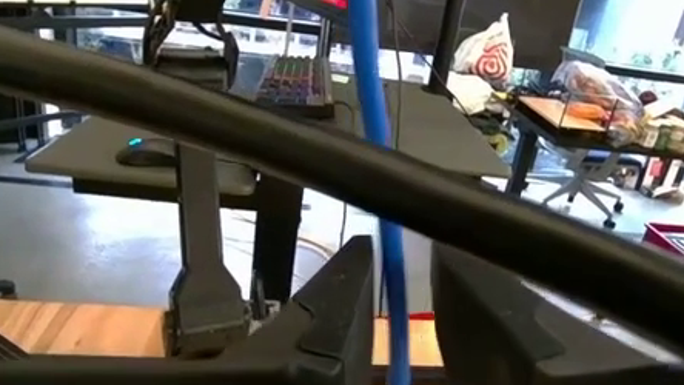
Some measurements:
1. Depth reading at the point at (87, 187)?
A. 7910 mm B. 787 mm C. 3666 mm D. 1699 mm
B. 787 mm
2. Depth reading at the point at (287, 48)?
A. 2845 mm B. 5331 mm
A. 2845 mm
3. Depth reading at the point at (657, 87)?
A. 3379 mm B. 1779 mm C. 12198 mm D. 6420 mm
A. 3379 mm
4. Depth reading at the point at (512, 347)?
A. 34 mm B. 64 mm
B. 64 mm
